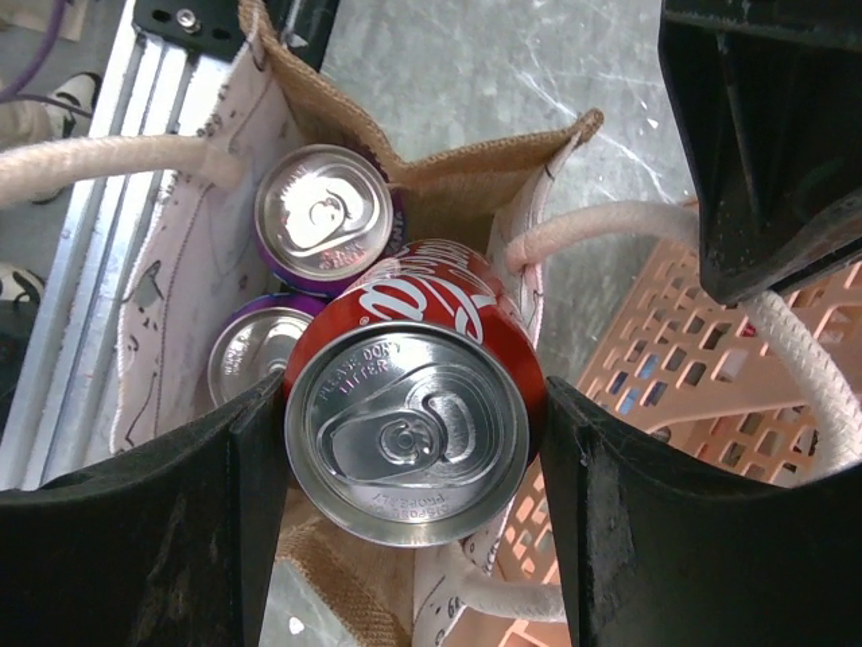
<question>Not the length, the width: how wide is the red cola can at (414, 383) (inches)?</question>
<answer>About 2.4 in across.</answer>
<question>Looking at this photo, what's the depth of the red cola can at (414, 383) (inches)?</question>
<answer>Around 4.4 in.</answer>
